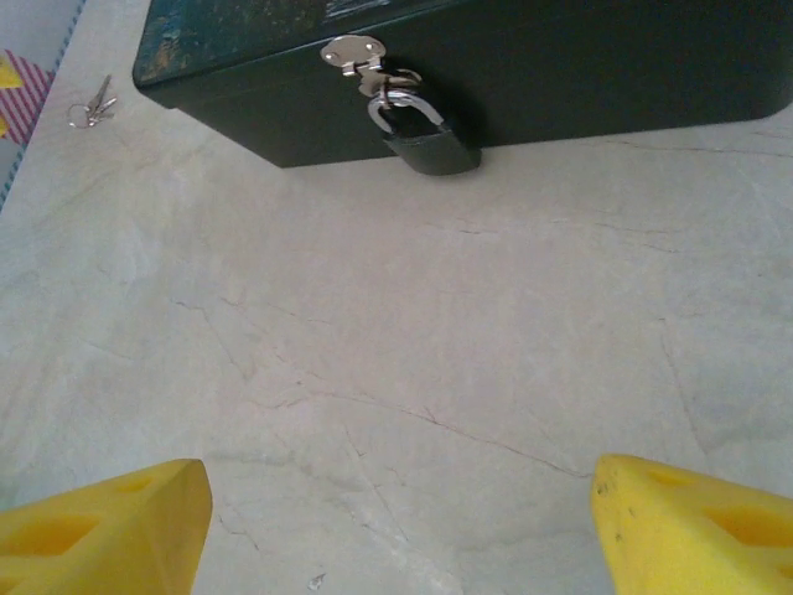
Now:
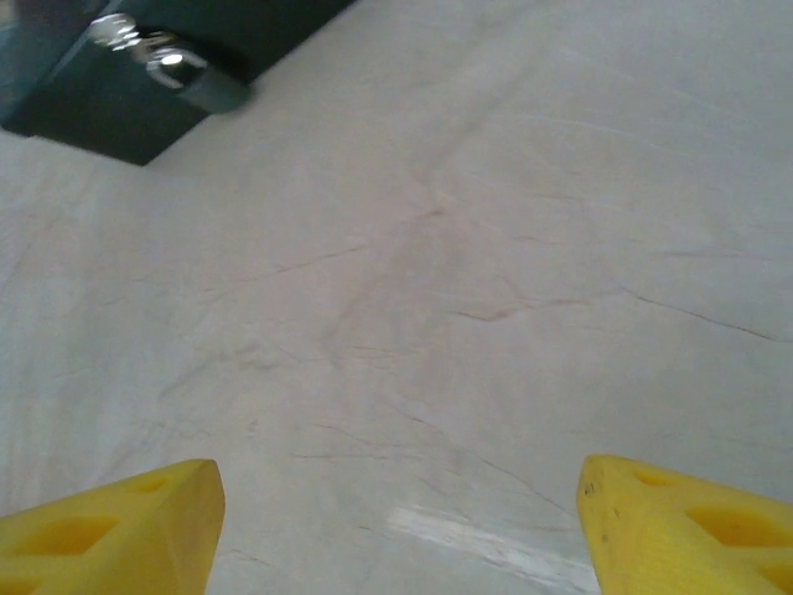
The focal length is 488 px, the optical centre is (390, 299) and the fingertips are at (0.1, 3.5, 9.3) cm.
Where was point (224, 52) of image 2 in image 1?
[468, 112]
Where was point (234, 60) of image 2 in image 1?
[476, 123]
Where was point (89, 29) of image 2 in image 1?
[329, 42]
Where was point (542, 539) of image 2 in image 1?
out of view
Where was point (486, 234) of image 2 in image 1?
out of view
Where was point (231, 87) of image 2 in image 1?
[456, 155]
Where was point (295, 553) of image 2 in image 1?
out of view
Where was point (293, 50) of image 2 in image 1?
[555, 137]
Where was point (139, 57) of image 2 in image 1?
[365, 88]
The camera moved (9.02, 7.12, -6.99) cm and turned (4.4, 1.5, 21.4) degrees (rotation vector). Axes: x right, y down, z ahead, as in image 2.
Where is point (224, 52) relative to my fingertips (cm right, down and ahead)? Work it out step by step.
Same point in image 1: (468, 112)
Lens distortion: small
Corrected for the turn = (468, 112) rotated by (-4.4, -1.5, -21.4) degrees = (389, 141)
Shift in x = 389 - 224 = 165 px
Pixels from centre = 389 - 390 = -1 px
Depth = (focal length × move right - pixels from centre × move ahead) / shift = (488 × 9.02 - (-1) × (-6.99)) / 165 = (4401.76 - 6.99) / 165 = 4394.77 / 165 = 26.6 cm
Right of the camera = (x - centre x) × depth / focal length = (224 - 390) × 26.6 / 488 = -9.0 cm
Down from the camera = (y - centre y) × depth / focal length = (52 - 299) × 26.6 / 488 = -13.5 cm
Offset = (right, down, depth) - fingertips = (-9.0, -13.5, 26.6) - (0.1, 3.5, 9.3) = (-9.1, -17.0, 17.3) cm
Between the fingers? no
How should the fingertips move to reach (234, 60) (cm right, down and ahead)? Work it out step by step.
Same point in image 1: (476, 123)
Lens distortion: small
Corrected for the turn = (476, 123) rotated by (-4.4, -1.5, -21.4) degrees = (400, 148)
Shift in x = 400 - 234 = 166 px
Pixels from centre = 400 - 390 = 10 px
Depth = (focal length × move right - pixels from centre × move ahead) / shift = (488 × 9.02 - 10 × (-6.99)) / 166 = (4401.76 - (-69.9)) / 166 = 4471.66 / 166 = 26.9 cm
Right of the camera ≈ -8.7 cm
Down from the camera ≈ -13.3 cm
Offset = (right, down, depth) - fingertips = (-8.7, -13.3, 26.9) - (0.1, 3.5, 9.3) = (-8.8, -16.8, 17.6) cm
Between the fingers? no
